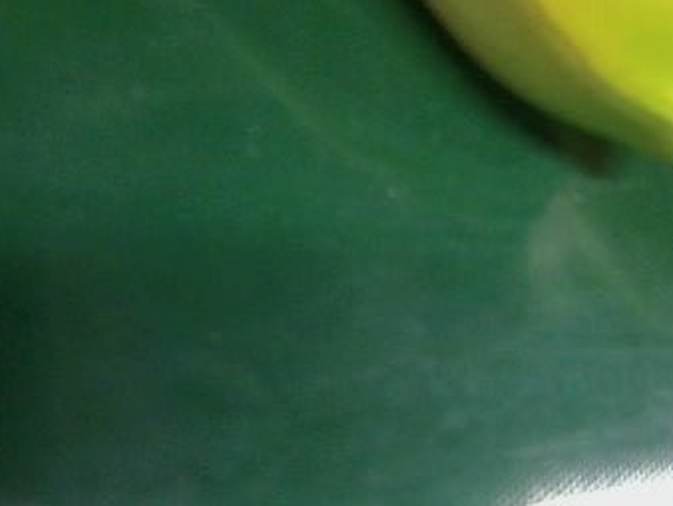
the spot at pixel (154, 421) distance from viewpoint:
9 centimeters
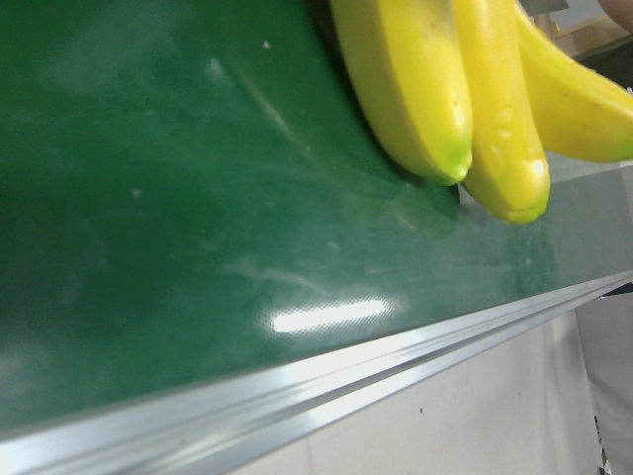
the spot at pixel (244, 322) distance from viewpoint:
11 centimeters
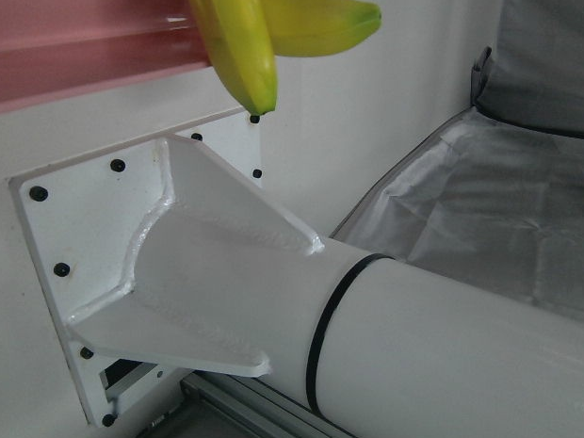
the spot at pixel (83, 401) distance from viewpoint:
38 centimeters
